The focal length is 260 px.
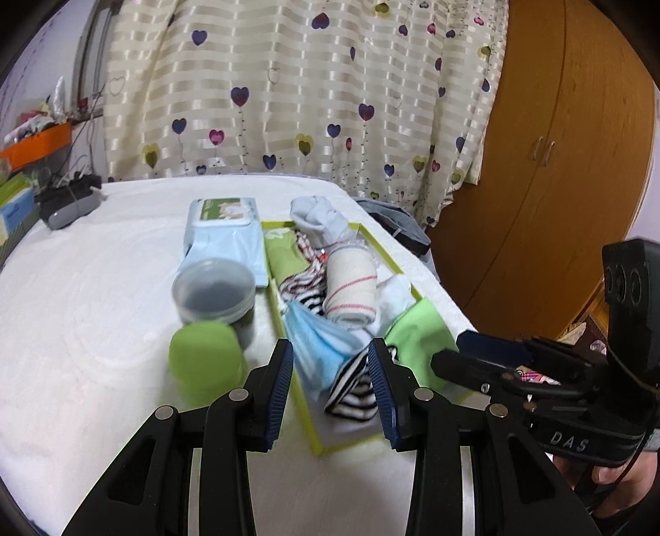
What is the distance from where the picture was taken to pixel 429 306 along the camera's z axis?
8.67 inches

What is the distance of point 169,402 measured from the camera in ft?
0.49

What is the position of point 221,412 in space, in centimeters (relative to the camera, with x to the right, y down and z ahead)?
(-3.4, 4.5, 6.5)

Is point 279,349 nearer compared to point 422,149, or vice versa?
point 279,349

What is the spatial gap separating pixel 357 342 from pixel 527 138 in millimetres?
982

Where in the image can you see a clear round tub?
(214,291)

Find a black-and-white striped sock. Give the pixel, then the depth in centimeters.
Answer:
[351,390], 17.0 centimeters

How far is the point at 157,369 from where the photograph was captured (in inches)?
6.66

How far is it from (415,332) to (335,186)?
0.48 metres

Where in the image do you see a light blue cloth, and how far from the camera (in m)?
[319,340], 0.200 m

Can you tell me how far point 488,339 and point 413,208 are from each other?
1.00 meters

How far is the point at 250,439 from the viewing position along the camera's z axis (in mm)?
62

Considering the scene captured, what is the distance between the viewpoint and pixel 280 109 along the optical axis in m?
0.63

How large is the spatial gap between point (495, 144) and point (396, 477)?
1.09 metres

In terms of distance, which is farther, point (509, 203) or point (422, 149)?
point (422, 149)

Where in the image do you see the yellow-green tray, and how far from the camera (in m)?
[383,252], 0.331 m

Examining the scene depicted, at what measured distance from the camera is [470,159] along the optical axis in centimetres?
84.9

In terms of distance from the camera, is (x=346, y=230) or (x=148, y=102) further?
(x=148, y=102)

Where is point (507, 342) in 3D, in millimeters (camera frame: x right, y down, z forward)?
(126, 51, 143)

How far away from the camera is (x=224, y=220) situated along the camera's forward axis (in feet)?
0.80

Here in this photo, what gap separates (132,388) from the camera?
146 mm
